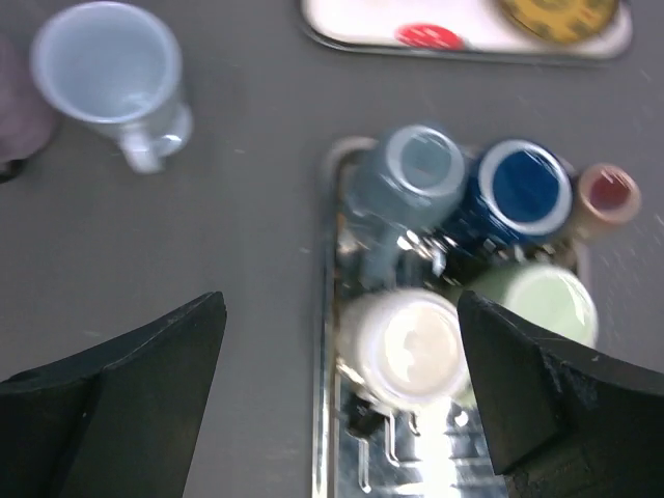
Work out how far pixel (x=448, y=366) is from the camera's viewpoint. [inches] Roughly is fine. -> about 11 in
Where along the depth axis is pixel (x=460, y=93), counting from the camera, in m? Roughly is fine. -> about 0.41 m
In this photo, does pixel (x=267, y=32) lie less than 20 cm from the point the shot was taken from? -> no
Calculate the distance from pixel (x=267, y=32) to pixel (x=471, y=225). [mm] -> about 265 mm
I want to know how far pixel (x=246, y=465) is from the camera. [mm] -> about 326 mm
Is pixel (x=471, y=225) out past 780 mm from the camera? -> no
